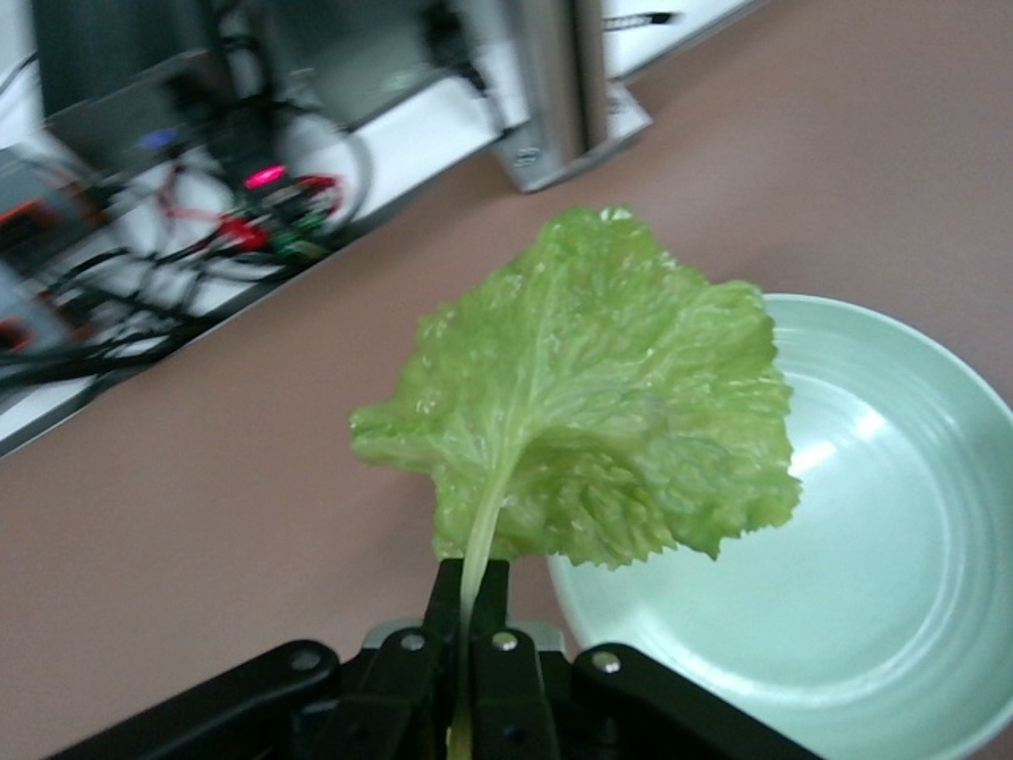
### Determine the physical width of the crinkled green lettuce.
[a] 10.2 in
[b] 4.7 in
b

